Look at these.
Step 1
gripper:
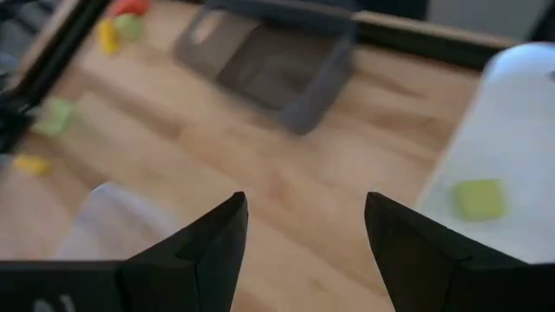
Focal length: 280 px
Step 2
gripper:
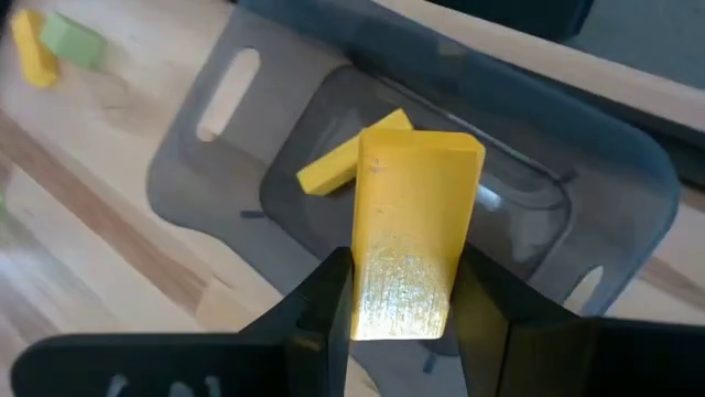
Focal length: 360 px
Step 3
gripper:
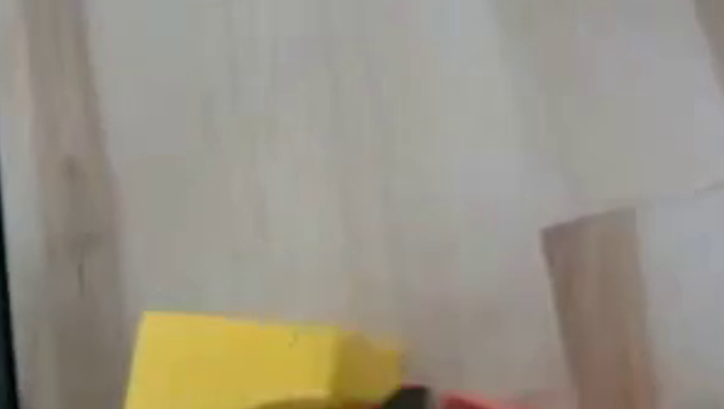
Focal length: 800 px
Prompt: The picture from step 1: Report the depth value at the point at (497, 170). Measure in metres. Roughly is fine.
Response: Around 0.26 m.

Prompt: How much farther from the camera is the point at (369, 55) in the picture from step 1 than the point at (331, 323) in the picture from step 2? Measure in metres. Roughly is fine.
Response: 0.28 m.

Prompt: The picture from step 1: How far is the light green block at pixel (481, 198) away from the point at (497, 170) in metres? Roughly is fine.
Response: Around 0.05 m.

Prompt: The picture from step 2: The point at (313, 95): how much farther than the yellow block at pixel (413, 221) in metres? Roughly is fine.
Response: Around 0.16 m.

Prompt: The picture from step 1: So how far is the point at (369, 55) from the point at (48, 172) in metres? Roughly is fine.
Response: Around 0.56 m.

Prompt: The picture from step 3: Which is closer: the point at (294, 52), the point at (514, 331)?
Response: The point at (514, 331).

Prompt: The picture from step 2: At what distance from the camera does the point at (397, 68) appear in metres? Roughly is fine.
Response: Around 0.22 m.

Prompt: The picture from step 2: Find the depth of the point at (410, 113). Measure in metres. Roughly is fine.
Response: Around 0.22 m.

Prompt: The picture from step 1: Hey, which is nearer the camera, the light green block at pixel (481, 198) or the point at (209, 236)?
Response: The point at (209, 236).

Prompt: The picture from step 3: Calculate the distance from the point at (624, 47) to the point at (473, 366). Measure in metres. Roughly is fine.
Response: Around 0.06 m.

